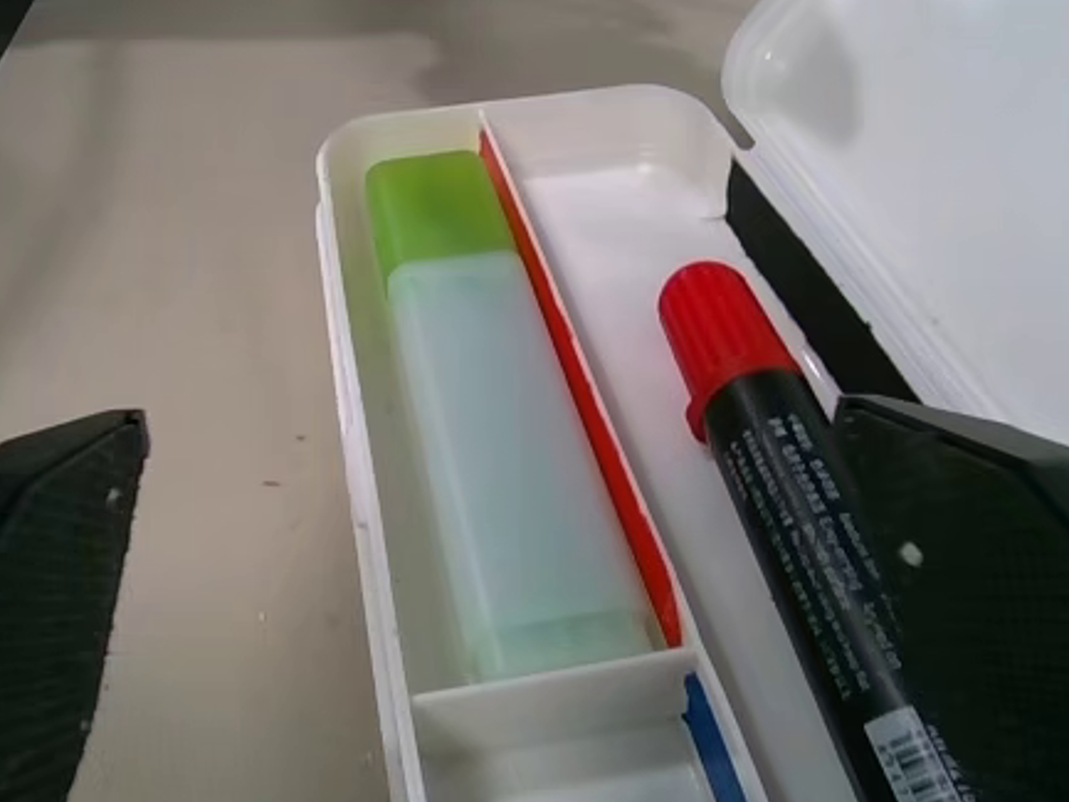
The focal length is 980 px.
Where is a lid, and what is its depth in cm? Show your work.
Pixel: (433, 206)
Edges: (371, 224), (494, 195)
Apparent size = √((494 - 371)² + (224 - 195)²) = 126 px
Actual size ≈ 2.7 cm
Depth = focal length × actual size / apparent size = 980 × 2.7 / 126 = 21.0 cm
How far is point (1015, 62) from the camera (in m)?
0.162
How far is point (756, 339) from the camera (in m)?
0.169
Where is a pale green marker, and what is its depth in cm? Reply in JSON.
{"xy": [546, 591], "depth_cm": 14.7}
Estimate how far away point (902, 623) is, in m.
0.088
